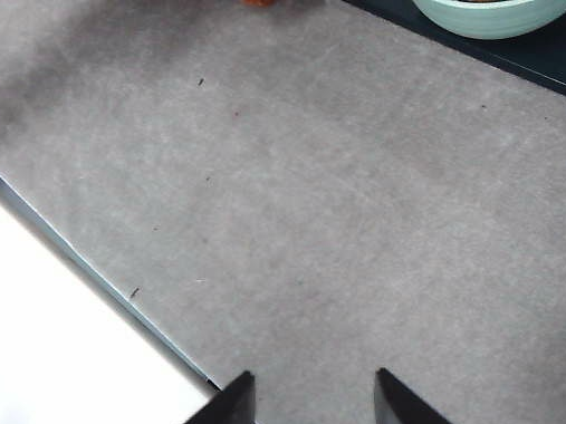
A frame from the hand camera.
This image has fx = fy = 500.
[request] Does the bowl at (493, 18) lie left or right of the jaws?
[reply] Right, I think.
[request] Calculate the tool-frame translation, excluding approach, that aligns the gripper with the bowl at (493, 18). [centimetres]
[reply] Move the gripper 8.8 cm to the right and 9.6 cm up.
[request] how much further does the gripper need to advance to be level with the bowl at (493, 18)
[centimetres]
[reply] 17.0 cm.
